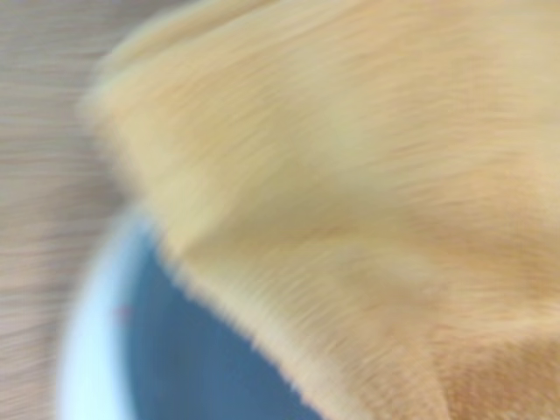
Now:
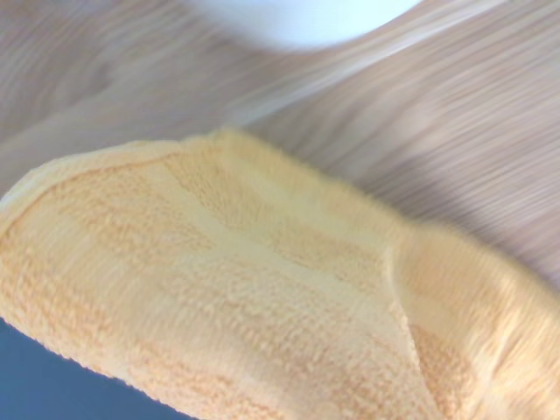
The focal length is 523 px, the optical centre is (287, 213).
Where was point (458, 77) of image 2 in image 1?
out of view
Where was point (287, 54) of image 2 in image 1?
out of view
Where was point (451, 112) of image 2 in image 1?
out of view
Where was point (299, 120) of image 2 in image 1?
out of view
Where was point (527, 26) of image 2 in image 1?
out of view
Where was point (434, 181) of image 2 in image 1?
out of view
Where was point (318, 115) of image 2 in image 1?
out of view
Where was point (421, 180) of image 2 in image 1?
out of view
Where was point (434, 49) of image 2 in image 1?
out of view
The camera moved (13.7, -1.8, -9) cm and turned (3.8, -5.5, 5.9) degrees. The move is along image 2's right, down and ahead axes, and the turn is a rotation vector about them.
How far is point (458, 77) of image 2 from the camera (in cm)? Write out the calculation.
In image 1: out of view, so can't triangulate
Depth by eye ≈ 26.1 cm
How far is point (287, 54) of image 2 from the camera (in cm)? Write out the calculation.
In image 1: out of view, so can't triangulate
Depth by eye ≈ 27.3 cm
